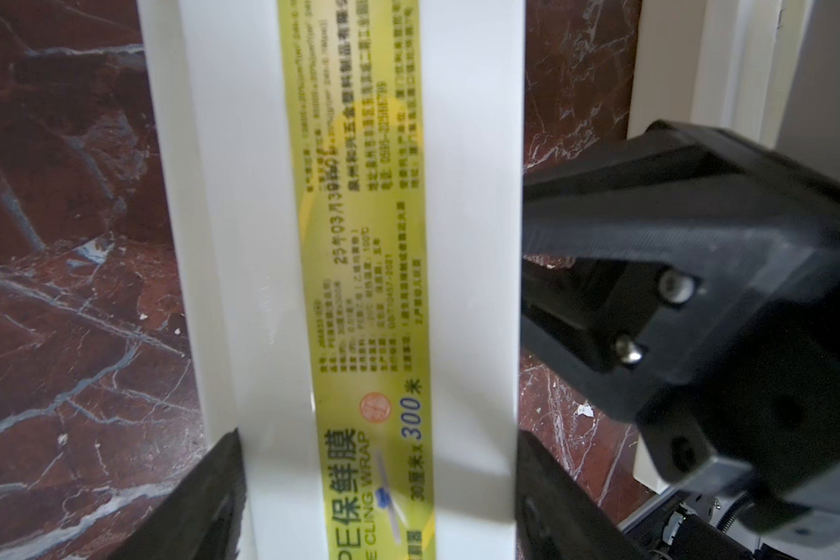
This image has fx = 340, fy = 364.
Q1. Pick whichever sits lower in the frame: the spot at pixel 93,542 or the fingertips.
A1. the spot at pixel 93,542

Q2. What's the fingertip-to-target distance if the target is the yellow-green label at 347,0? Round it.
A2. 0.10 m

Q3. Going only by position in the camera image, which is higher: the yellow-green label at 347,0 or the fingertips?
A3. the yellow-green label at 347,0

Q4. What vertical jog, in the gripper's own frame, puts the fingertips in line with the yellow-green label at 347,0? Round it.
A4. up by 0.10 m

